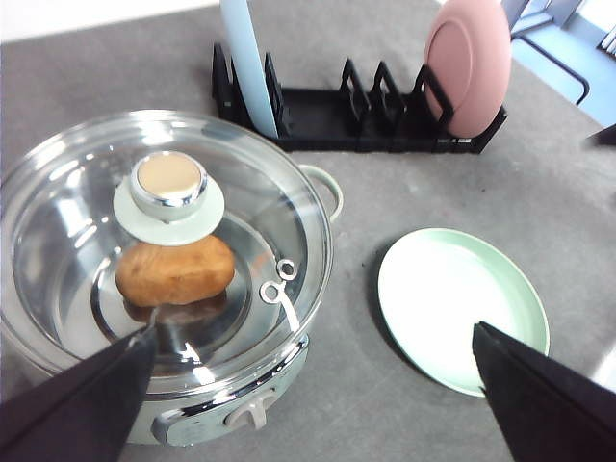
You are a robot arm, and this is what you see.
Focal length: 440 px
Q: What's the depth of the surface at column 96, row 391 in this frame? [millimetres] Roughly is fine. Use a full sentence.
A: From the lens, the surface at column 96, row 391 is about 83mm away.
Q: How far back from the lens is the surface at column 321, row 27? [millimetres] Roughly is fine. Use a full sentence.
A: The surface at column 321, row 27 is at a depth of 820mm.
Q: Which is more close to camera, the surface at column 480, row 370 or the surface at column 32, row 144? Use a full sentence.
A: Of the surface at column 480, row 370 and the surface at column 32, row 144, the lower depth value goes to the surface at column 480, row 370.
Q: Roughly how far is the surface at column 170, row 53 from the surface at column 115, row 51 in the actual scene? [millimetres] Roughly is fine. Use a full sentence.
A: The real-world distance between the surface at column 170, row 53 and the surface at column 115, row 51 is approximately 76mm.
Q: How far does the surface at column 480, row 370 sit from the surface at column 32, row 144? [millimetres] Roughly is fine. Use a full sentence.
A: The surface at column 32, row 144 and the surface at column 480, row 370 sit about 567mm from each other.
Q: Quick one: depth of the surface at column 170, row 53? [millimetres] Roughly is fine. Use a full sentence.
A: From where the picture was taken, the surface at column 170, row 53 is about 667mm away.
